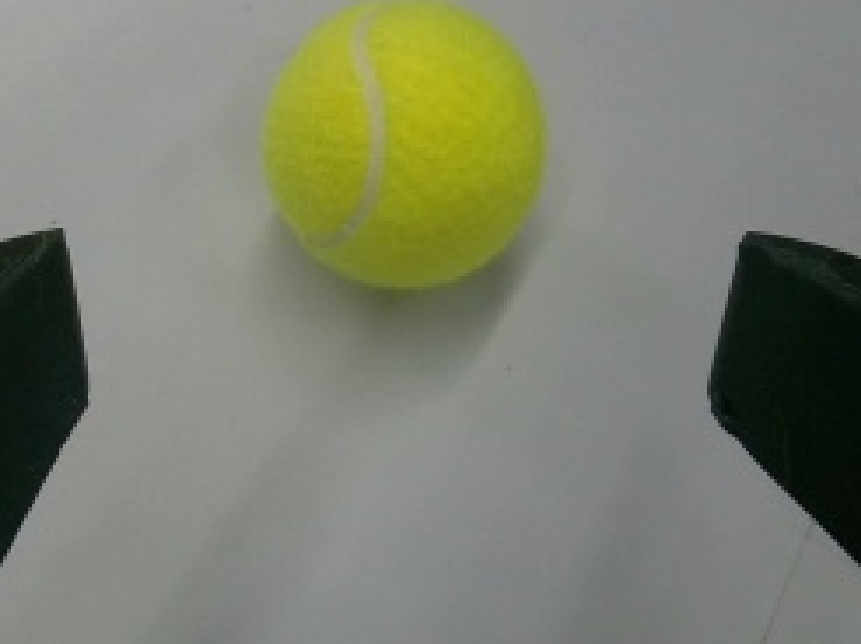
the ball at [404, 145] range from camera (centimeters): 15.1
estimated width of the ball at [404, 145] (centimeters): 6.1
